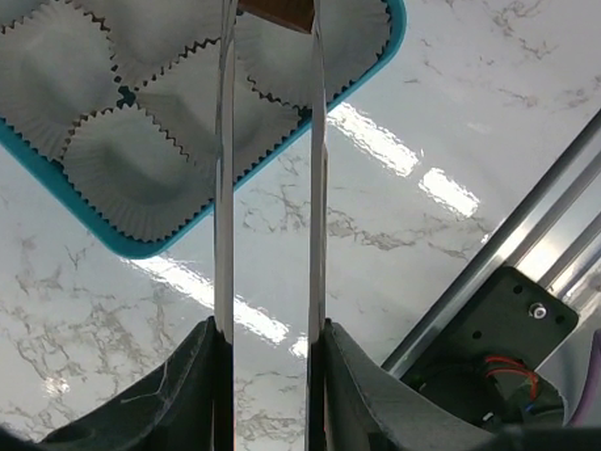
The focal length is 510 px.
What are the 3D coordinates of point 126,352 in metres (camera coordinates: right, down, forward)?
(-0.117, 0.085, 0.335)

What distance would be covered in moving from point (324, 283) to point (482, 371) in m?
0.122

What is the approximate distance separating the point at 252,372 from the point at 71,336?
12.4 centimetres

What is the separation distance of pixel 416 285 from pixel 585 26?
0.581 ft

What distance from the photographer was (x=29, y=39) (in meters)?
0.266

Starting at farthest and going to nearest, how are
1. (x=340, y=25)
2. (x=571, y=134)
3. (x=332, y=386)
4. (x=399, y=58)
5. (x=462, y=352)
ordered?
(x=462, y=352), (x=571, y=134), (x=399, y=58), (x=340, y=25), (x=332, y=386)

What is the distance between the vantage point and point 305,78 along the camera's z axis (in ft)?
0.937

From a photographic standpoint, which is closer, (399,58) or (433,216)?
(399,58)

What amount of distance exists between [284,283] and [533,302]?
0.167 m

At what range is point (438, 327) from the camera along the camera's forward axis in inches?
13.86

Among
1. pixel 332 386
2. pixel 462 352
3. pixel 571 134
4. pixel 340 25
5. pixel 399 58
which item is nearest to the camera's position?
pixel 332 386

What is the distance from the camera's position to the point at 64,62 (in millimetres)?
277

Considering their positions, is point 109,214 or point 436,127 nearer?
point 109,214

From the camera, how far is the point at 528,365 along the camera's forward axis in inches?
14.27

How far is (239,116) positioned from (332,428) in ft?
0.683

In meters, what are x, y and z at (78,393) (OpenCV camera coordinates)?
(-0.155, 0.117, 0.341)

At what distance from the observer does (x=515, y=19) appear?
29.7 centimetres

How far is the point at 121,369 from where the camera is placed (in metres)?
0.339

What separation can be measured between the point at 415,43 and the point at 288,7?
13.3 centimetres

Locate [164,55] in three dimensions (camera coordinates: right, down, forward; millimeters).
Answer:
(-67, -84, 256)

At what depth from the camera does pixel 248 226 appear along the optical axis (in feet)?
1.043

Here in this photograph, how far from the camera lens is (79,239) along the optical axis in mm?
309

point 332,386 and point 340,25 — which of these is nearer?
point 332,386
